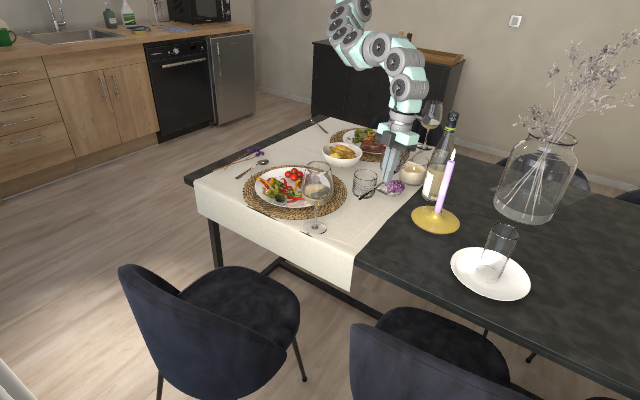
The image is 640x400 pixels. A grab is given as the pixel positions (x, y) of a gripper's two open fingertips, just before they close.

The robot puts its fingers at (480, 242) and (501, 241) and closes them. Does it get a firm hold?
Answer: Yes

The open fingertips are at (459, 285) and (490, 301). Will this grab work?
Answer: No

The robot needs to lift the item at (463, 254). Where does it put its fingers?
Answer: [[484, 234], [519, 248]]

